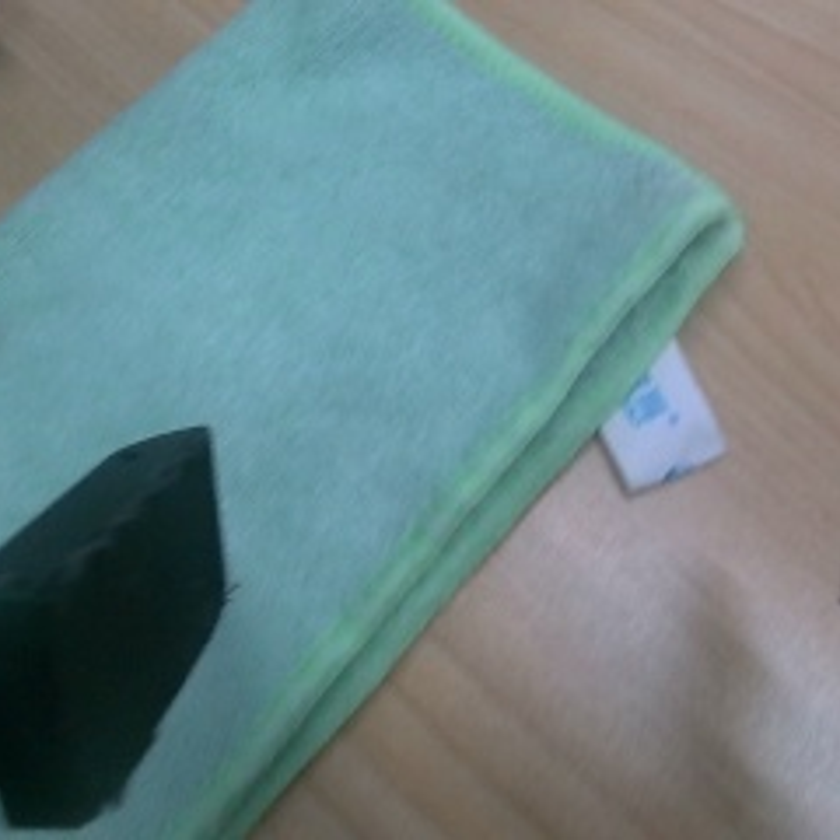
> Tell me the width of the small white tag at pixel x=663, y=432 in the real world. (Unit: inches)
0.8 in
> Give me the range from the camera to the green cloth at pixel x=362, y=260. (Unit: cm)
15.2 cm
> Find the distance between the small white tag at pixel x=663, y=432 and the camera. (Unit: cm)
14.1 cm
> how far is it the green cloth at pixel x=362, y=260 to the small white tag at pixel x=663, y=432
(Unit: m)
0.068 m
